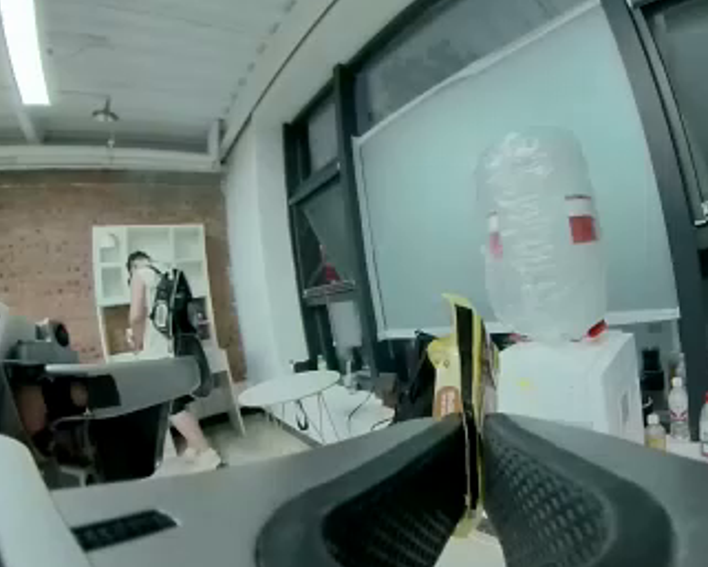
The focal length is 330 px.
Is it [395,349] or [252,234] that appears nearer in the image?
[395,349]

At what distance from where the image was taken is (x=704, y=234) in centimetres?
62.1

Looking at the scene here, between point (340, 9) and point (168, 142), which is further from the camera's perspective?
point (168, 142)

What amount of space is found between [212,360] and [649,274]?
326.9cm

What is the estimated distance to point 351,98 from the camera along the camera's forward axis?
2.22m

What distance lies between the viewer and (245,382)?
11.987 feet

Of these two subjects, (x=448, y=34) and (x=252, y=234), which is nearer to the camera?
(x=448, y=34)

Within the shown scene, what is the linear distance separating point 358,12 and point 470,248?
161.8 cm

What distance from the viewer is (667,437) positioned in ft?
2.49

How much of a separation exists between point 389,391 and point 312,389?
0.53m

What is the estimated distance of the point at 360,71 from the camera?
216.7 cm

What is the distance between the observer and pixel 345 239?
2.40 metres

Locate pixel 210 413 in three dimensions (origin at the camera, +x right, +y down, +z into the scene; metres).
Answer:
(-1.465, 1.278, 3.368)

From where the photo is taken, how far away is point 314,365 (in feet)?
9.15

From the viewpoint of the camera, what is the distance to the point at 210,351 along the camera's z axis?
3.15 metres

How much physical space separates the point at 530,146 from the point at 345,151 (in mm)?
1747

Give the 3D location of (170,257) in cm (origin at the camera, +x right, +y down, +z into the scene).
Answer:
(-178.0, -22.2, 327.2)

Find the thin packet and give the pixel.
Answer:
(464, 356)
